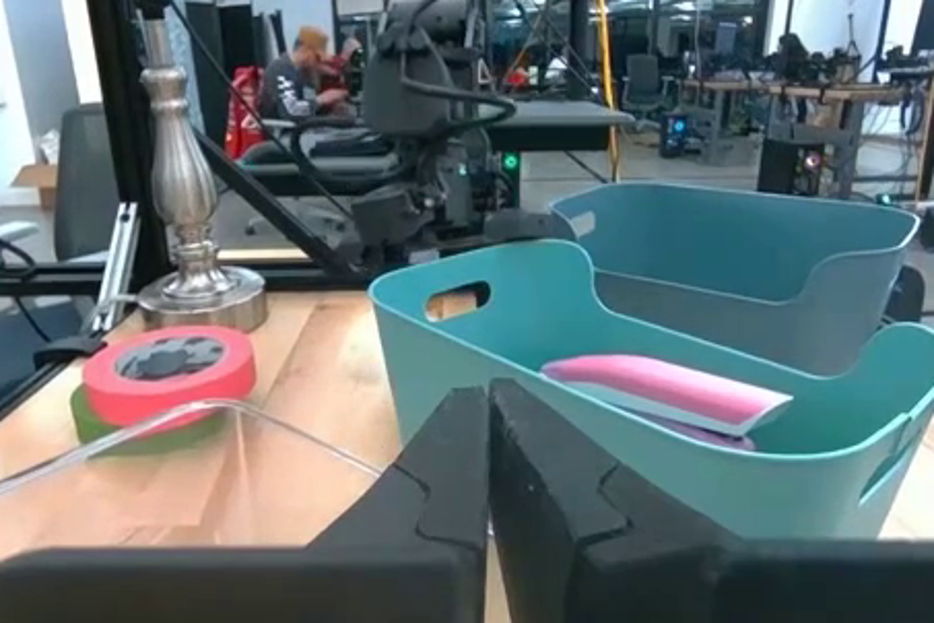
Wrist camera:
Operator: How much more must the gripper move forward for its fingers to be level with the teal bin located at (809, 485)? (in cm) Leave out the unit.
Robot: 8.7
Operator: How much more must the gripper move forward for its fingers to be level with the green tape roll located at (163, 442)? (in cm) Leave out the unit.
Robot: 29.7
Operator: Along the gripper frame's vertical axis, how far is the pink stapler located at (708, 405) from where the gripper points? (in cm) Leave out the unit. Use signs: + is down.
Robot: 12.8
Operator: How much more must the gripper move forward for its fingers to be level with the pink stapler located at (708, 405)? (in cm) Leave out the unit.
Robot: 22.2
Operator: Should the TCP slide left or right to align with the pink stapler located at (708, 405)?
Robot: right
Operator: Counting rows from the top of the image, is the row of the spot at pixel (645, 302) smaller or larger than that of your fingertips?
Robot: smaller
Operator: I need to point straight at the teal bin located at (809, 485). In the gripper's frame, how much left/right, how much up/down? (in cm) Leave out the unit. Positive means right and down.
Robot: [11.6, 8.0]
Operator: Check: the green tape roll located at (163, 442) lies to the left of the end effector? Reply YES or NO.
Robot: YES
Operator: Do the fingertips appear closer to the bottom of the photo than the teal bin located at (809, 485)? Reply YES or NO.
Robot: NO
